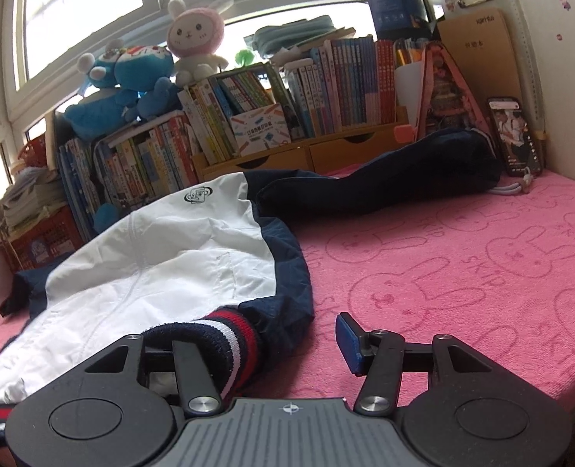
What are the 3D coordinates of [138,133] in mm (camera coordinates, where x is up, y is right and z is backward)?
(244, -356, -605)

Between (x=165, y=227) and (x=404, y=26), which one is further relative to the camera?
(x=404, y=26)

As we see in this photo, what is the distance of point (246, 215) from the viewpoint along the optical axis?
0.39m

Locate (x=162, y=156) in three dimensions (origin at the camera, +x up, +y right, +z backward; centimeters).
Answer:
(18.9, -29.9, -63.8)

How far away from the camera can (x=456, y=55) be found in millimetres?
472

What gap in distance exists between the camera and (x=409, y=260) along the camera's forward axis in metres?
0.25

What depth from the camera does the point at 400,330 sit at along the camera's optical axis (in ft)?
0.58

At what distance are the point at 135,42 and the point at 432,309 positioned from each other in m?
0.93

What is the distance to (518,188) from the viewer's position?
0.31 meters

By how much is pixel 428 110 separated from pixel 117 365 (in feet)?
1.77

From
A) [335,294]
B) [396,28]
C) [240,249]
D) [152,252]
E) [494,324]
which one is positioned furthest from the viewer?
[396,28]

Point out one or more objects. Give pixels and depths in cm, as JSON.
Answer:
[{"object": "bookshelf", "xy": [323, 96], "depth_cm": 60.1}, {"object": "pink bed cover", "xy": [458, 277], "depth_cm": 20.5}, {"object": "phone", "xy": [515, 137], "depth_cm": 37.6}]

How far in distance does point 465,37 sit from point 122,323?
0.77 metres

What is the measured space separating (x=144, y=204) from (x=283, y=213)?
43.8cm

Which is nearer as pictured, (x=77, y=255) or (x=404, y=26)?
(x=77, y=255)

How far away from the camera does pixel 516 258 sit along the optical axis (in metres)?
0.20

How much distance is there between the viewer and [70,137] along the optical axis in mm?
580

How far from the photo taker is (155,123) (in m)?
0.60
